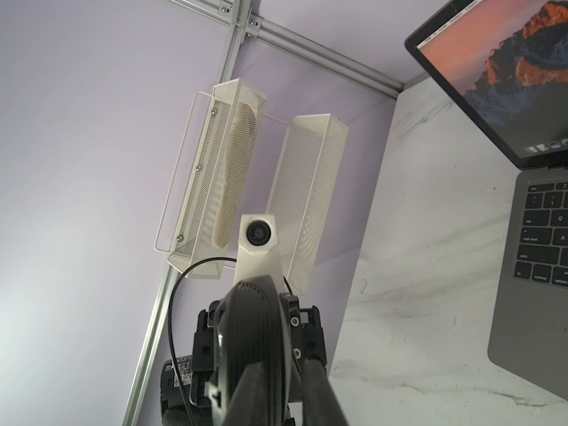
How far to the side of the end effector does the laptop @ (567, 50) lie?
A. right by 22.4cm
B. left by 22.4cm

A

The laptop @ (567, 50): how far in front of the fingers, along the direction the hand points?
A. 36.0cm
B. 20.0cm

B

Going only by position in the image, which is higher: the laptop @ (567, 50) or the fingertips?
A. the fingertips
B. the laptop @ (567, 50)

B

